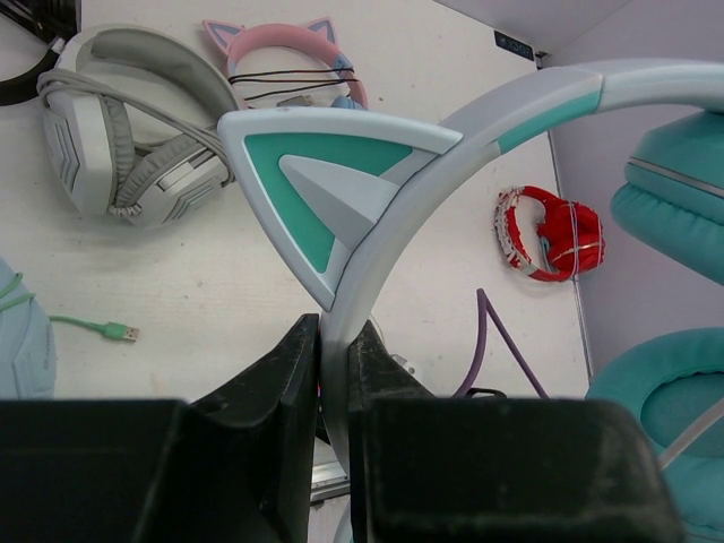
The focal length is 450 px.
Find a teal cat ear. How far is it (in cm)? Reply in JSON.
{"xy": [328, 186], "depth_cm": 10.4}
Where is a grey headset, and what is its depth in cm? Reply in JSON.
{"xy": [125, 137], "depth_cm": 37.0}
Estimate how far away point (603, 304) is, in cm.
80.9
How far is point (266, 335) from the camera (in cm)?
49.2
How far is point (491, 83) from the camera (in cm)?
78.1
